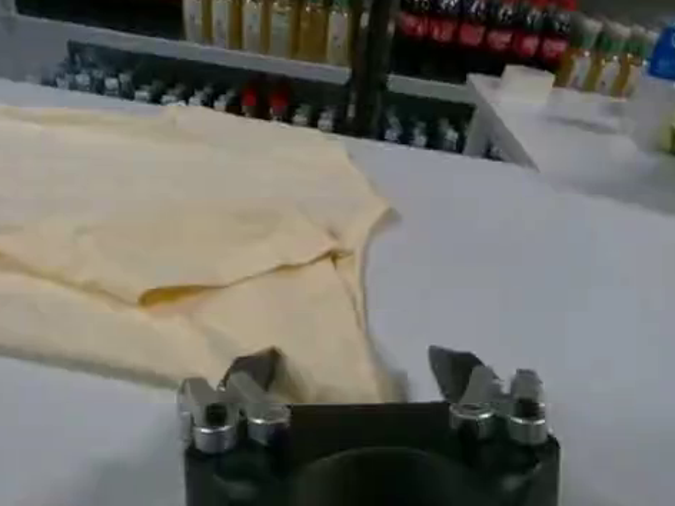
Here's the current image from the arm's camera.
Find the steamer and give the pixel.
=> No steamer in view
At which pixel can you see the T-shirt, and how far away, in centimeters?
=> (126, 206), 34.0 centimeters
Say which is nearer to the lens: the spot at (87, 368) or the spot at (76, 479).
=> spot at (76, 479)
